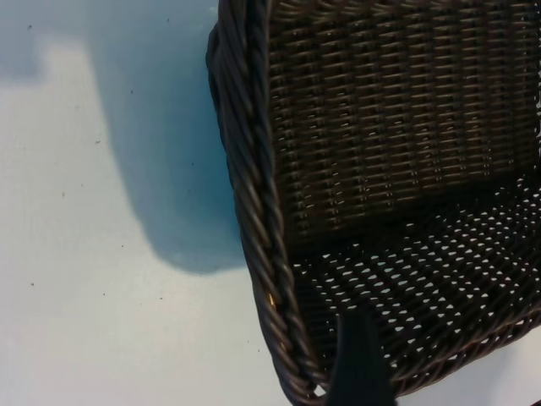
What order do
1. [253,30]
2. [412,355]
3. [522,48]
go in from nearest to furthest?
[253,30] → [412,355] → [522,48]

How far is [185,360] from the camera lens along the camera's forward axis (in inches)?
8.34

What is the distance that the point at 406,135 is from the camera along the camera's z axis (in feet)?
0.72

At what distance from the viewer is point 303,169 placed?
203mm

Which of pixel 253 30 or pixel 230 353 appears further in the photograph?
pixel 230 353

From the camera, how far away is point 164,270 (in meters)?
0.20

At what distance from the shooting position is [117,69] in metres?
0.17

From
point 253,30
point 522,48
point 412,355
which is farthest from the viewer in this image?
point 522,48

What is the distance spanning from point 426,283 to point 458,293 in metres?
0.01

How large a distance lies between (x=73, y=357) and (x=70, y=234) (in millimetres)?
54

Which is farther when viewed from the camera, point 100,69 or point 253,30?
point 100,69

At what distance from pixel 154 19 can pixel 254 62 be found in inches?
3.09

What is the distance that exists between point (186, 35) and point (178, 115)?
0.109 feet

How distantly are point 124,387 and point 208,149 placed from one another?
115 millimetres

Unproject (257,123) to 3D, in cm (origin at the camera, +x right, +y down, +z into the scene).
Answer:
(-0.5, -2.0, 12.5)

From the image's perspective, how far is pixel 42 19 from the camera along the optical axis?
0.530 feet

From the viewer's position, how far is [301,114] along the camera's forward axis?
7.81 inches

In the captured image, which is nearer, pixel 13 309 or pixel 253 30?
pixel 253 30

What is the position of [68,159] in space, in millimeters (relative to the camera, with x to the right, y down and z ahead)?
(-82, -13, 174)

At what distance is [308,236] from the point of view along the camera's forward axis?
0.690ft

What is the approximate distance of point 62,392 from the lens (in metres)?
0.19

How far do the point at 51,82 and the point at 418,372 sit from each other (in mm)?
176

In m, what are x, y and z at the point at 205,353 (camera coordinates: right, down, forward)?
(-0.034, 0.079, 0.216)
